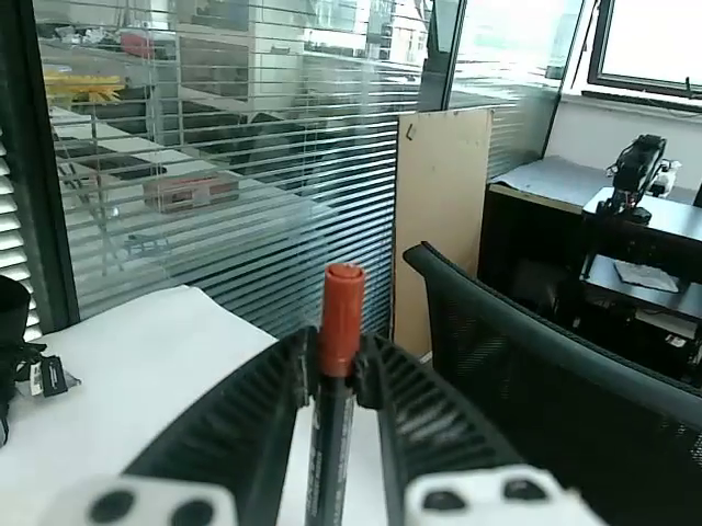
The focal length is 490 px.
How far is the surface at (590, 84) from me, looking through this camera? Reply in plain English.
The surface at (590, 84) lies at roughly 198.3 cm from the camera.
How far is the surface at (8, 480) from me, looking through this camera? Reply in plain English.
The surface at (8, 480) lies at roughly 45.6 cm from the camera.
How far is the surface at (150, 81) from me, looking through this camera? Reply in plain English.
The surface at (150, 81) lies at roughly 66.7 cm from the camera.
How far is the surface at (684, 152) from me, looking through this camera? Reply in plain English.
The surface at (684, 152) lies at roughly 174.7 cm from the camera.
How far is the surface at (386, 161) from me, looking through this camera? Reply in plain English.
The surface at (386, 161) lies at roughly 115.6 cm from the camera.
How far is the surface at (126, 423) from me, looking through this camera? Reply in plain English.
The surface at (126, 423) lies at roughly 53.4 cm from the camera.
